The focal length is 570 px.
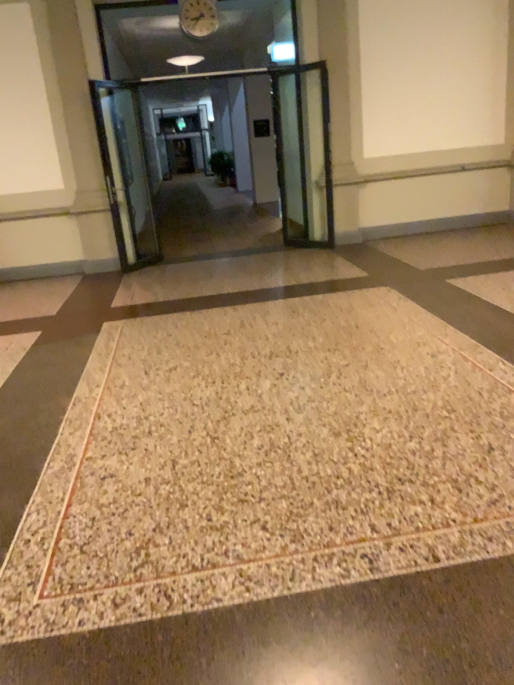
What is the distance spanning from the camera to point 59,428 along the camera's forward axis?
3.28 metres

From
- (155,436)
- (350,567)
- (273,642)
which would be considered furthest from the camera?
(155,436)

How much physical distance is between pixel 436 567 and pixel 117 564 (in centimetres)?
114

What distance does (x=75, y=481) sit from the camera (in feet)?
8.87

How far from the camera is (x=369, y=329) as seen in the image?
14.4 feet

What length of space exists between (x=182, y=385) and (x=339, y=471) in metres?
1.42

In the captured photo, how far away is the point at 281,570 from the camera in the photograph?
6.62 ft

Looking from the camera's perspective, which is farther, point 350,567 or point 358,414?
point 358,414

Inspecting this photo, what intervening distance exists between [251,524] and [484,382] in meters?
1.77

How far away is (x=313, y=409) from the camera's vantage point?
3.19 m

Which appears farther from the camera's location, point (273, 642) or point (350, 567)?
point (350, 567)

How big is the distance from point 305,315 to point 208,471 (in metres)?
2.36

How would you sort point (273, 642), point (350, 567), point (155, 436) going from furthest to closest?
point (155, 436), point (350, 567), point (273, 642)

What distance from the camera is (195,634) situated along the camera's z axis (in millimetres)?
1783

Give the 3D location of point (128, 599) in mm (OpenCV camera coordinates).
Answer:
(-434, 902, 1955)

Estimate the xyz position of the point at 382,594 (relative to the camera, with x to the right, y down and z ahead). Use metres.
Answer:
(0.41, 0.85, 1.87)

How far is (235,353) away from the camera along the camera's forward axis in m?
4.13

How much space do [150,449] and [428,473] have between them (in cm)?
136

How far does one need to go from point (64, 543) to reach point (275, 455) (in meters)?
1.01

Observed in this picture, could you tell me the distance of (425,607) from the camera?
180 cm

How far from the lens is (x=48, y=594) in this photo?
2.01 metres

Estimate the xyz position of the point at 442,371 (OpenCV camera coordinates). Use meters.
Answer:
(1.14, 0.23, 3.52)
